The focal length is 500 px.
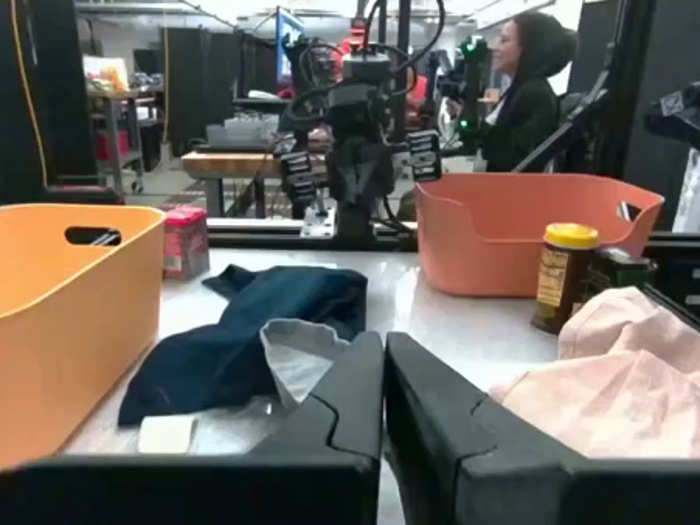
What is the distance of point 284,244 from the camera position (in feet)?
2.523

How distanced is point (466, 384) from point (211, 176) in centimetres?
183.1

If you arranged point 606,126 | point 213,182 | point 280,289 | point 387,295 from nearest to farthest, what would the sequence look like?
1. point 280,289
2. point 387,295
3. point 606,126
4. point 213,182

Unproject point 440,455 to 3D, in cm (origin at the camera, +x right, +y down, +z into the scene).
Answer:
(1.2, 2.6, 6.6)

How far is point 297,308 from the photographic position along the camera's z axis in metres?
0.472

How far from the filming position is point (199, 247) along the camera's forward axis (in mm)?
655

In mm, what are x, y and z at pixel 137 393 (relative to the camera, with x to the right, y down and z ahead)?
(-164, 101, 381)

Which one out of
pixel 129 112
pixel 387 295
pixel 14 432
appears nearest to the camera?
pixel 14 432

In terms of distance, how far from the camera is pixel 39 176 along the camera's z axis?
144.98 inches

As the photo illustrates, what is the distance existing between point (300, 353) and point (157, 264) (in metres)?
0.179

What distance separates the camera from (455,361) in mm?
463

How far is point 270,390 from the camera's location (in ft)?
1.298

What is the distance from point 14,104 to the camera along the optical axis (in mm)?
3546

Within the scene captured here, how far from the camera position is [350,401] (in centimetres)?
7.1

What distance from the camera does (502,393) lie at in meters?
0.356

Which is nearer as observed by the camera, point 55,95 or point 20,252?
point 20,252

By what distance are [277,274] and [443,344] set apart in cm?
20.6

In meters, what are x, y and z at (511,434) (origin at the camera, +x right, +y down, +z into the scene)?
(0.020, 0.022, 0.063)

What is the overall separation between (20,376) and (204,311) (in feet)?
0.917

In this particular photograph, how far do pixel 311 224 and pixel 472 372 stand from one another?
17.84 inches

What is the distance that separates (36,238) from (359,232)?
0.424 m

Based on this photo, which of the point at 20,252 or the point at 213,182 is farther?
the point at 213,182

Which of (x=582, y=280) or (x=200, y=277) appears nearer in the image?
(x=582, y=280)
